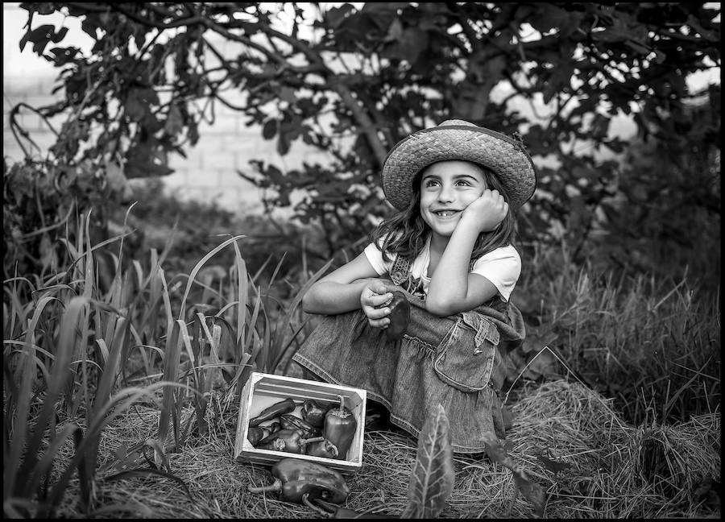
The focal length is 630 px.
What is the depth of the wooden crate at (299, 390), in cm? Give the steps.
Edges: (237, 416), (363, 433)
Actual span ≈ 33.2 cm
Apparent span = √((363 − 237)² + (433 − 416)²) = 127 px
Depth = focal length × actual span / apparent span = 630 × 33.2 / 127 = 164.7 cm
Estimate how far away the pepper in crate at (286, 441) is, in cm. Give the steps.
Edges: (258, 447), (323, 439)
Actual span ≈ 16.6 cm
Apparent span = √((323 − 258)² + (447 − 439)²) = 65 px
Depth = focal length × actual span / apparent span = 630 × 16.6 / 65 = 160.9 cm
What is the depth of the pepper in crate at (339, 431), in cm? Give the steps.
Edges: (345, 401), (335, 457)
Actual span ≈ 14.8 cm
Apparent span = √((345 − 335)² + (457 − 401)²) = 57 px
Depth = focal length × actual span / apparent span = 630 × 14.8 / 57 = 163.6 cm
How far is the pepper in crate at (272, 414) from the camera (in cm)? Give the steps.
Edges: (249, 422), (295, 403)
Actual span ≈ 13.3 cm
Apparent span = √((295 − 249)² + (422 − 403)²) = 50 px
Depth = focal length × actual span / apparent span = 630 × 13.3 / 50 = 167.6 cm
